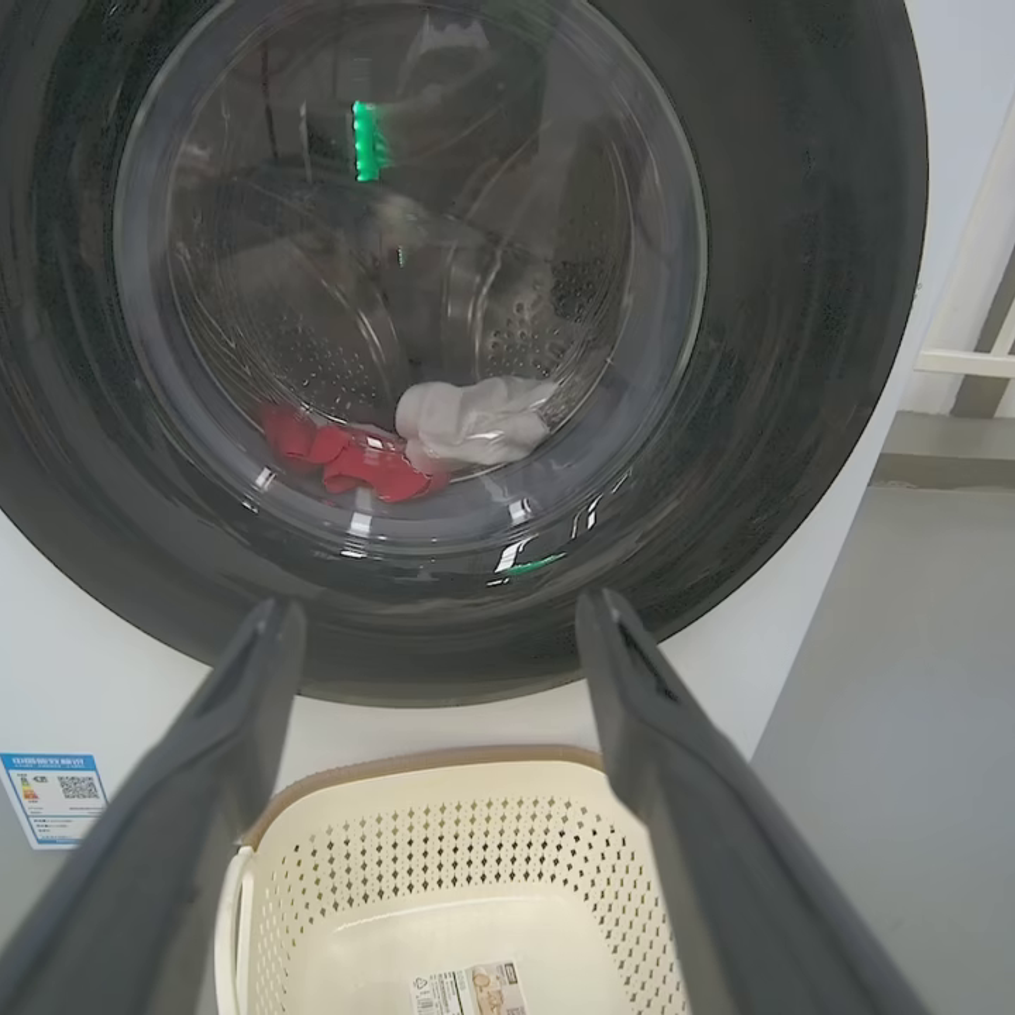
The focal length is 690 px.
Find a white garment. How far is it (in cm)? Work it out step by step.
Location: (471, 425)
Endpoints: (398, 429), (541, 419)
Span in the image = √((541 − 398)² + (429 − 419)²) = 143 px
Physical span ≈ 9.7 cm
Distance = focal length × physical span / span in the image = 690 × 9.7 / 143 = 46.8 cm
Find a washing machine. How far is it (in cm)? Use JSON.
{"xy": [196, 223], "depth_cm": 34.8}
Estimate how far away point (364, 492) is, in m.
0.443
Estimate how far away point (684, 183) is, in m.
0.330
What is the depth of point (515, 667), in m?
0.400
